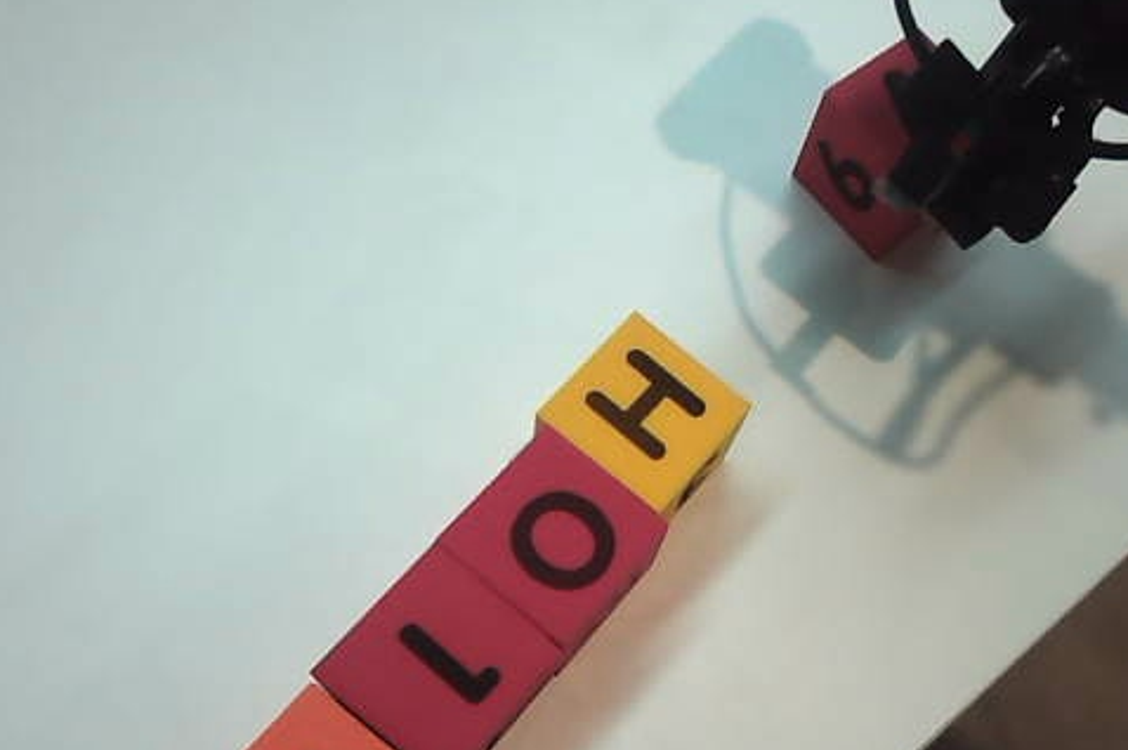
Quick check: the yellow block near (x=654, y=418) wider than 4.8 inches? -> no
